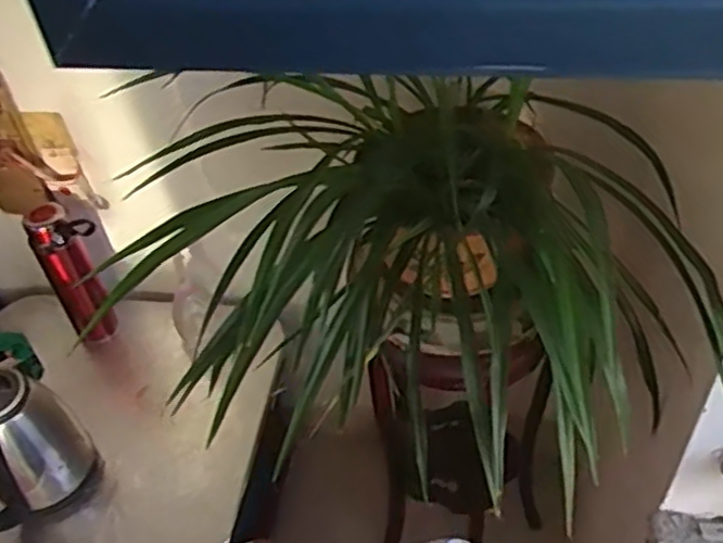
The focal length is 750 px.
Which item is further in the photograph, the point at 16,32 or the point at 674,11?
the point at 16,32

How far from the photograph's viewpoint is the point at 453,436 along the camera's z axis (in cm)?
135.3

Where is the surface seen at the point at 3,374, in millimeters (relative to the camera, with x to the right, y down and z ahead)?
(-491, 141, 1024)

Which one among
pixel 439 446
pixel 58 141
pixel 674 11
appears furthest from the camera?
pixel 439 446

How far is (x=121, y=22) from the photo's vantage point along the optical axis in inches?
15.51

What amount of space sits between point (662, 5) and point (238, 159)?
3.137ft

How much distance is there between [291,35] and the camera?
1.260ft

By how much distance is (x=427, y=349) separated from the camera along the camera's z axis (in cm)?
89.0

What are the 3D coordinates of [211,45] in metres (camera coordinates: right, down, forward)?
(-0.079, -0.119, 0.391)

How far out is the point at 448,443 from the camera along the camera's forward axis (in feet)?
4.448

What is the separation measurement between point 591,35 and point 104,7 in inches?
9.77

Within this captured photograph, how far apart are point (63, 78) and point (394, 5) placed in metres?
0.911

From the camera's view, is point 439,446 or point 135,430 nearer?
point 135,430

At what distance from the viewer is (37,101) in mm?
1161

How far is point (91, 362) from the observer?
4.245 feet

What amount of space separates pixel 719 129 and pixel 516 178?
392mm

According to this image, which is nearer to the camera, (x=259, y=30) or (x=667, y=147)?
(x=259, y=30)

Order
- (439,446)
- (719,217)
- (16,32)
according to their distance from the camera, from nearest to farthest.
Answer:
(719,217) → (16,32) → (439,446)

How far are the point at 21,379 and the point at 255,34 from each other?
2.633 ft

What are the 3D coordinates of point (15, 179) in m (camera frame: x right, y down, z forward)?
(-0.576, -0.153, 1.242)

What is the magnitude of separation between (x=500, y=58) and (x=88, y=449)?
990mm

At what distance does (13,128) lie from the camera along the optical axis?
3.732ft

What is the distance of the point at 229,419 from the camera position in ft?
3.773
